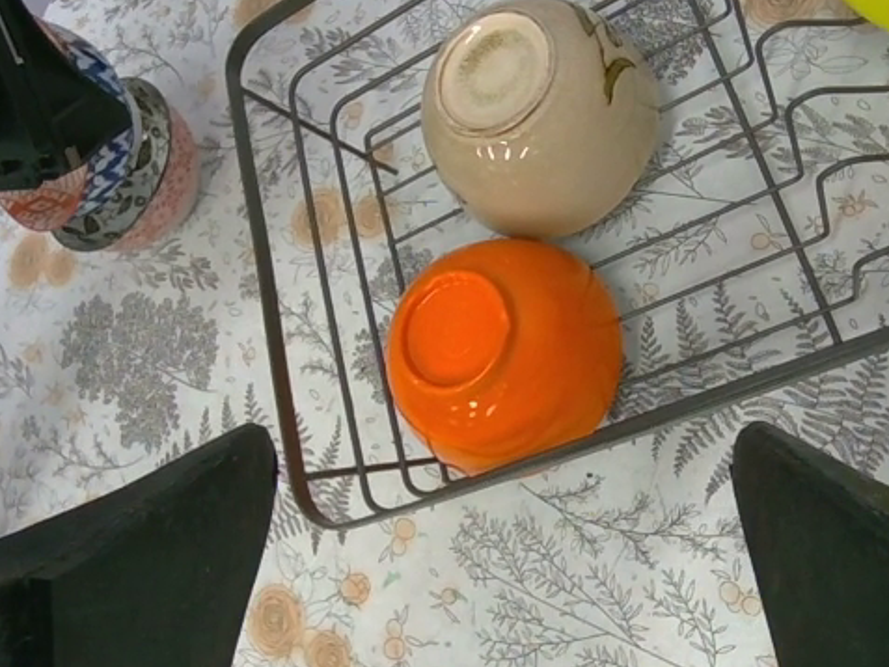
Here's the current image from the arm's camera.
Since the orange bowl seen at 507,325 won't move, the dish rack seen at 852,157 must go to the left in the image to meet it.
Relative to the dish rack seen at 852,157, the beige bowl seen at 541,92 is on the left in the image.
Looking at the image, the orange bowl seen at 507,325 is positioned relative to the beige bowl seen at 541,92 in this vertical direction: down.
